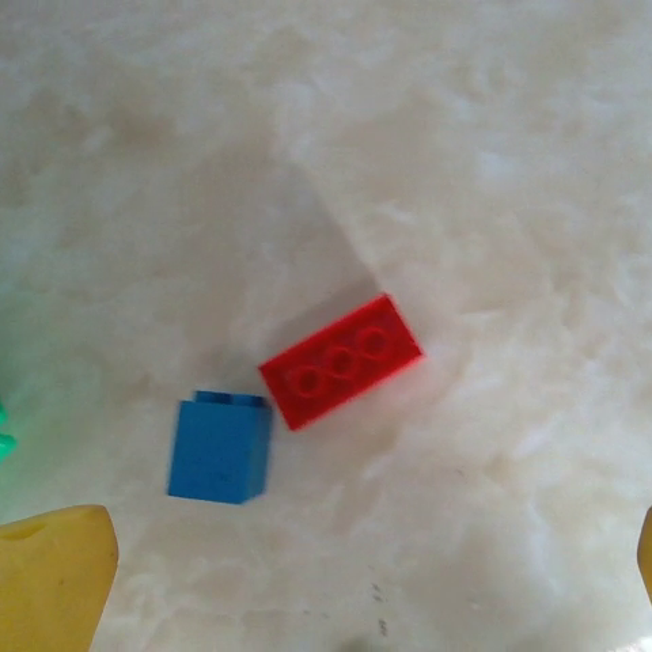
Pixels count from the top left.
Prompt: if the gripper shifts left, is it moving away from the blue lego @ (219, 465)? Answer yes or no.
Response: no

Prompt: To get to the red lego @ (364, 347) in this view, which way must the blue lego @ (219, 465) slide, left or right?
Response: right

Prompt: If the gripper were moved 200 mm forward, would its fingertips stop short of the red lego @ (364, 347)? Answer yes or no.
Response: no

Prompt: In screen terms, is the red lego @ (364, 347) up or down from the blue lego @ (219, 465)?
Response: up

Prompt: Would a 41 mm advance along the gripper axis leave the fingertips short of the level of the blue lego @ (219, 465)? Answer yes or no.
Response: yes

